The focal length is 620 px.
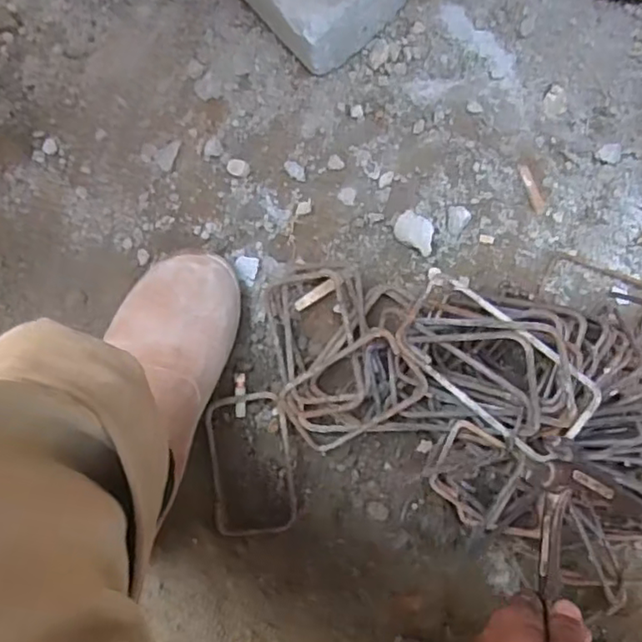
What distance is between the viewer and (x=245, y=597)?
54.8 centimetres

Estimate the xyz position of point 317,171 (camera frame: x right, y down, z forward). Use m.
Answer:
(-0.003, -0.134, 0.561)

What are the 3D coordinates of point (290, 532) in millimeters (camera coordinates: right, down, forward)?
(-27, 188, 556)

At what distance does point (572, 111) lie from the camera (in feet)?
1.833

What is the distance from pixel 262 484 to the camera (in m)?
0.548

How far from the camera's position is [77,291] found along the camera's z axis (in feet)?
1.775

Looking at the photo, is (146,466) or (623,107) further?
(623,107)

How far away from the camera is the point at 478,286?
56.1 cm

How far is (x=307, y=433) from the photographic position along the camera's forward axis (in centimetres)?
54.2

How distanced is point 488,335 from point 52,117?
41.7cm

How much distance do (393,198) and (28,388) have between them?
40.4 cm

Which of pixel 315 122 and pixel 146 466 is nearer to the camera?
pixel 146 466

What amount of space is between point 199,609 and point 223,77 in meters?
0.469

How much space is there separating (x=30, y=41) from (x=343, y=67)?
0.278 metres

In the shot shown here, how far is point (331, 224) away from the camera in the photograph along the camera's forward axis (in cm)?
56.0

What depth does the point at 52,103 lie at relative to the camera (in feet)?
1.809

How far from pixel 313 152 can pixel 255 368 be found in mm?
201

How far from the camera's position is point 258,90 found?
56.0cm

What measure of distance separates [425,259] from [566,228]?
0.427ft

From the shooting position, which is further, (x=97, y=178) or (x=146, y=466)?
(x=97, y=178)

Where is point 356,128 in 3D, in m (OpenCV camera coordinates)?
(0.032, -0.174, 0.564)
